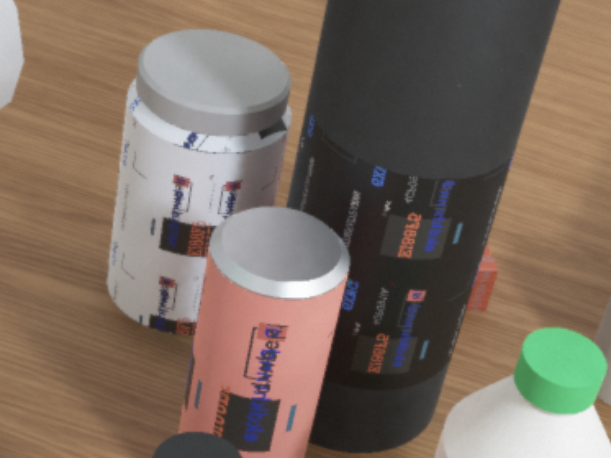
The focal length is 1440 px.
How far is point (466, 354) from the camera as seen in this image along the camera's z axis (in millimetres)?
715

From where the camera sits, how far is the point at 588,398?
1.589 feet

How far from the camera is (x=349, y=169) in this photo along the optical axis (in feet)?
1.85

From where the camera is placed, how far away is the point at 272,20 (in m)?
0.94

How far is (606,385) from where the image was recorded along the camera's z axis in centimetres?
69.7

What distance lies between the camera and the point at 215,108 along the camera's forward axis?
61.3cm

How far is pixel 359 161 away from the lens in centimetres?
55.9
